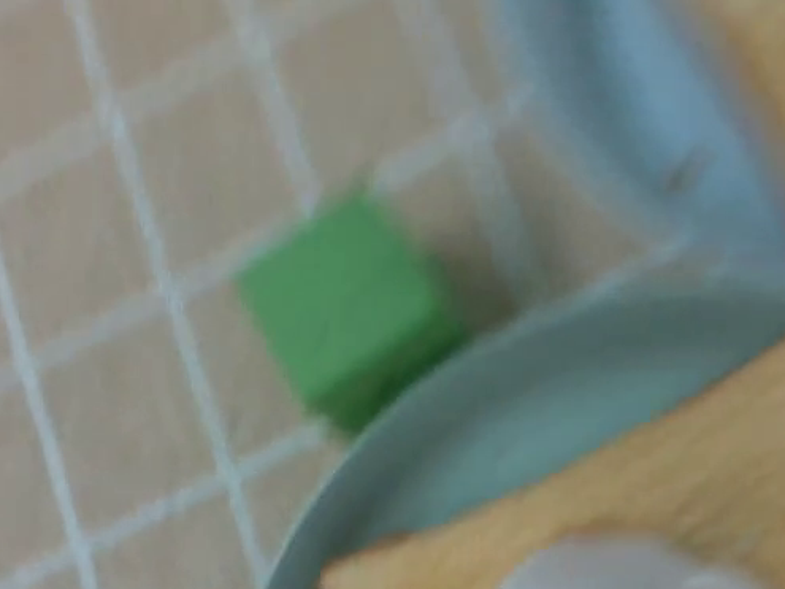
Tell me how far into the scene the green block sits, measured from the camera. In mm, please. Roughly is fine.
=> 298 millimetres
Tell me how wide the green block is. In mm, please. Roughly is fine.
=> 38 millimetres
